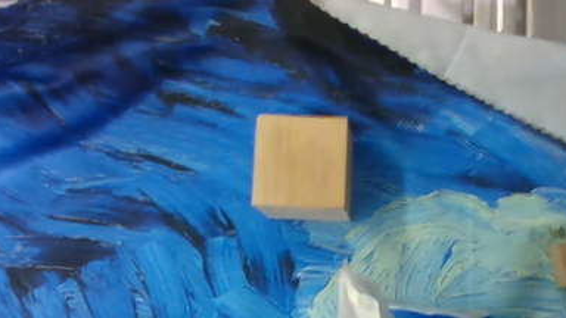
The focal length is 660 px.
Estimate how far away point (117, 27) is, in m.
0.46
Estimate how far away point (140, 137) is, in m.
0.47
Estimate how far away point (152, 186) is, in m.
0.47
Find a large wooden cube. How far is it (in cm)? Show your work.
Location: (304, 143)
Edges: (254, 166), (350, 169)
Apparent size = sqrt((350 - 254)^2 + (169 - 166)^2) = 96 px
Real size: about 6.0 cm
Distance from the camera = focal length * real size / apparent size = 660 * 6.0 / 96 = 41.2 cm
